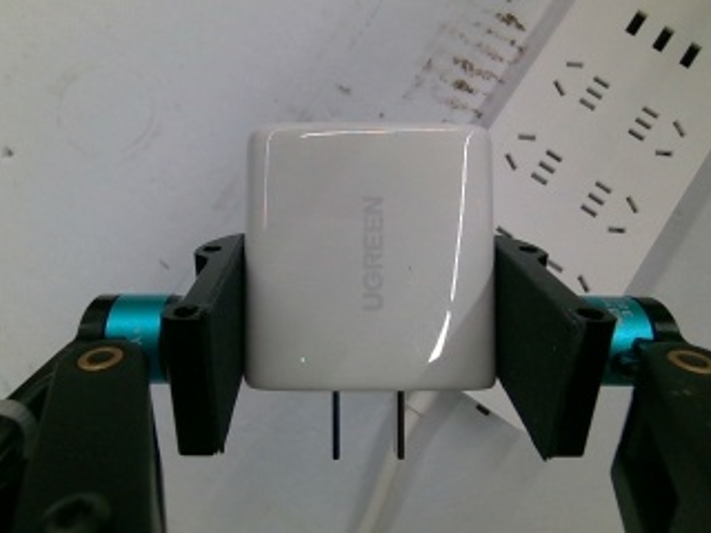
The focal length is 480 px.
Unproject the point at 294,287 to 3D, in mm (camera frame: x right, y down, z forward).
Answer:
(-10, 4, 80)

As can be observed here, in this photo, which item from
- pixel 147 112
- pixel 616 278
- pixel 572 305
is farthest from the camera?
pixel 147 112

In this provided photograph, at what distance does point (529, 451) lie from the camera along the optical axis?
22.6 centimetres

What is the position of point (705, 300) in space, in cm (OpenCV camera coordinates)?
(16.8, 1.7, 24.4)

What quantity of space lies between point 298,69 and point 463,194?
194 millimetres

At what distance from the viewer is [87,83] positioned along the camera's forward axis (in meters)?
0.239

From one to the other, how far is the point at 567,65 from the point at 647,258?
0.332 ft

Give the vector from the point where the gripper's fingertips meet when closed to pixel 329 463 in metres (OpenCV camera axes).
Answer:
(-0.014, 0.083, 0.106)

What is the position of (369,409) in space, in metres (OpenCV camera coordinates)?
(0.006, 0.066, 0.224)

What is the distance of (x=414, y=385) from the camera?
0.082m

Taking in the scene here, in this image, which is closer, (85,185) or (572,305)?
(572,305)

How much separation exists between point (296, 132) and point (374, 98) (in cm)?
17.9

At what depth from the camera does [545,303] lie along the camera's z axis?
71 mm

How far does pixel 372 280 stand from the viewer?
0.081 metres

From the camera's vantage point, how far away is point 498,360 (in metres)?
0.087

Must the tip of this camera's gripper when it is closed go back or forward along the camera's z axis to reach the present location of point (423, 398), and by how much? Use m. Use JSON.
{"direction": "forward", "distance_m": 0.098}

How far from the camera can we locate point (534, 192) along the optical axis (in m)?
0.215

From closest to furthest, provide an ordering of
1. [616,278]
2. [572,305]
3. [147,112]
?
[572,305] < [616,278] < [147,112]

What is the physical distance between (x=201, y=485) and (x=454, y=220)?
189 mm

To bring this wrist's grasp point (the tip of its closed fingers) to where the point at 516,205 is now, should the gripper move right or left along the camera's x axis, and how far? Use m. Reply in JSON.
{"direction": "right", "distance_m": 0.067}

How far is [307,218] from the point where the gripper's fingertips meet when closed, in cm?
3.6

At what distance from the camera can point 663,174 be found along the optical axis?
0.220m

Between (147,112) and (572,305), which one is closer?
(572,305)

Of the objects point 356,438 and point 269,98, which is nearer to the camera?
point 356,438

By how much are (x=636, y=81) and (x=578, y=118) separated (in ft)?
0.107

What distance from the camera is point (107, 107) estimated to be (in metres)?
0.238

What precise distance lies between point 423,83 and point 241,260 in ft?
0.659
